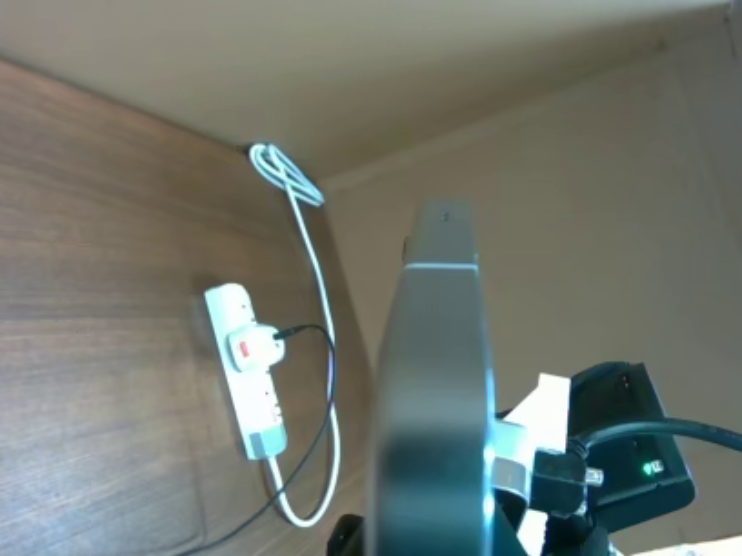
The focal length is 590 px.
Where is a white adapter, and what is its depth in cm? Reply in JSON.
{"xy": [251, 351], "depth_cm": 64.3}
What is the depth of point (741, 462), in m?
0.900
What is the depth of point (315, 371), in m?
0.865
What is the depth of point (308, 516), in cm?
73.6
